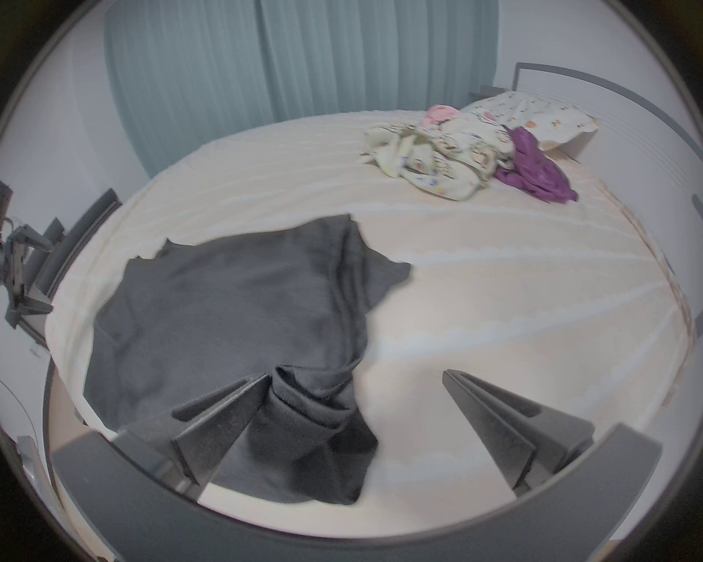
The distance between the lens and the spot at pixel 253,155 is 43.3 centimetres.
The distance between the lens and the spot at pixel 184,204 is 30.1 centimetres.
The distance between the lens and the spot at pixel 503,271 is 14.8 centimetres.
